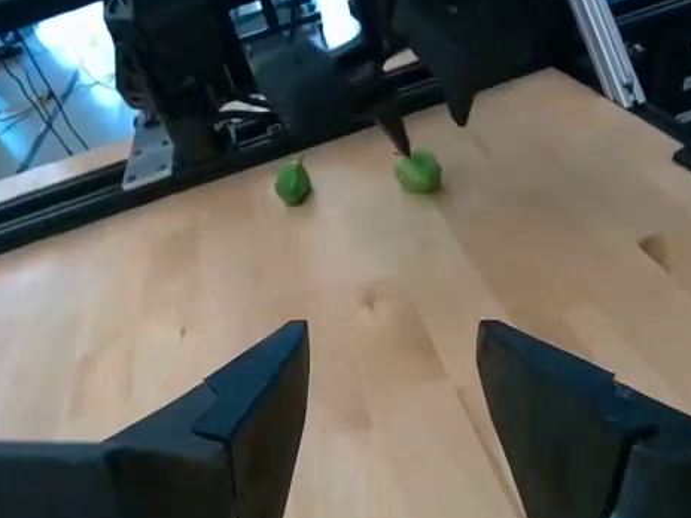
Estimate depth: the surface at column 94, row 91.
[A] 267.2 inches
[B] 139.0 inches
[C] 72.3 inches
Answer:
[B] 139.0 inches
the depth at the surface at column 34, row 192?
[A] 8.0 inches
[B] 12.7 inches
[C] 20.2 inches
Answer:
[C] 20.2 inches
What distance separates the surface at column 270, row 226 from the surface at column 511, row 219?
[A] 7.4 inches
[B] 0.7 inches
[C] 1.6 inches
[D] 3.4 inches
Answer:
[A] 7.4 inches
